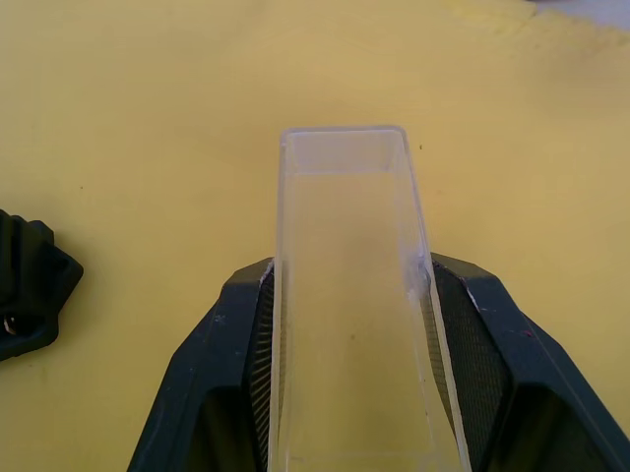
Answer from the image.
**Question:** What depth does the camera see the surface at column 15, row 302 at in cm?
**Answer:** 10.0 cm.

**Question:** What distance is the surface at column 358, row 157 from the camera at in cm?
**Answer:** 11.3 cm.

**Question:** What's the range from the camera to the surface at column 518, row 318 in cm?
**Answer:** 6.6 cm.

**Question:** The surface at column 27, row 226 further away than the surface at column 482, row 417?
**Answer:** Yep.

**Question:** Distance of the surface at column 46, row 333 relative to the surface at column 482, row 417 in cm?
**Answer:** 11.0 cm.

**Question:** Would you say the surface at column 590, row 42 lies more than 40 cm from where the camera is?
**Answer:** Nope.

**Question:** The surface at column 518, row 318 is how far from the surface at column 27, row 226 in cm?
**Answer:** 11.9 cm.

